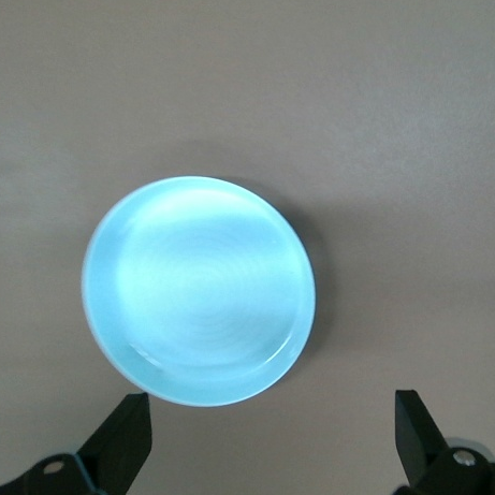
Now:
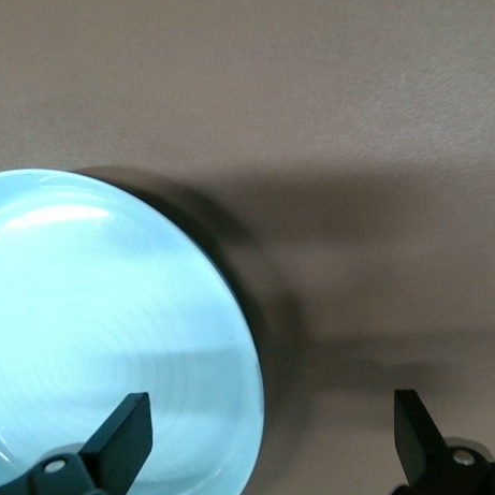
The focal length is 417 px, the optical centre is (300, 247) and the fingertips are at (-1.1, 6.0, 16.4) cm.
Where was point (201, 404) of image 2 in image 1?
[271, 318]
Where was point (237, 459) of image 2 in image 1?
[289, 345]
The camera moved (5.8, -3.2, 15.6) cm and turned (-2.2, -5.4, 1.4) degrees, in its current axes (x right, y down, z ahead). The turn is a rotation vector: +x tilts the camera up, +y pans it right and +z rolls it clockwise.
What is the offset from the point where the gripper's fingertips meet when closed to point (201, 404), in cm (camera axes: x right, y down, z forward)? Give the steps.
In image 1: (271, 318)
Lens distortion: small
Without the rotation = (271, 318) rotated by (2.2, 5.4, -1.4) degrees = (312, 302)
Disparity in x = 312 - 201 = 111 px
Pixels from centre = 312 - 300 = 12 px
Depth = (focal length * move right - pixels from centre * move ahead) / disparity = (417 * 5.8 - 12 * 15.6) / 111 = (2418.6 - 187.2) / 111 = 2231.4 / 111 = 20.1 cm
Right of the camera = (x - centre x) * depth / focal length = (201 - 300) * 20.1 / 417 = -4.8 cm
Down from the camera = (y - centre y) * depth / focal length = (404 - 247) * 20.1 / 417 = 7.6 cm
From the fingertips = (right, down, depth) - fingertips = (-4.8, 7.6, 20.1) - (-1.1, 6.0, 16.4) = (-3.7, 1.6, 3.7) cm
Between the fingers? no
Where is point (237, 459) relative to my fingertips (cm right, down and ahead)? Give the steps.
In image 1: (289, 345)
Lens distortion: small
Without the rotation = (289, 345) rotated by (2.2, 5.4, -1.4) degrees = (330, 328)
Disparity in y = 328 - 459 = -131 px
Pixels from centre = 328 - 247 = 81 px
Depth = (focal length * move down - pixels from centre * move ahead) / disparity = (417 * (-3.2) - 81 * 15.6) / (-131) = (-1334.4 - 1263.6) / (-131) = -2598 / (-131) = 19.8 cm
Right of the camera = (x - centre x) * depth / focal length = (237 - 300) * 19.8 / 417 = -3.0 cm
Down from the camera = (y - centre y) * depth / focal length = (459 - 247) * 19.8 / 417 = 10.1 cm
From the fingertips = (right, down, depth) - fingertips = (-3.0, 10.1, 19.8) - (-1.1, 6.0, 16.4) = (-1.9, 4.1, 3.4) cm
Between the fingers? no
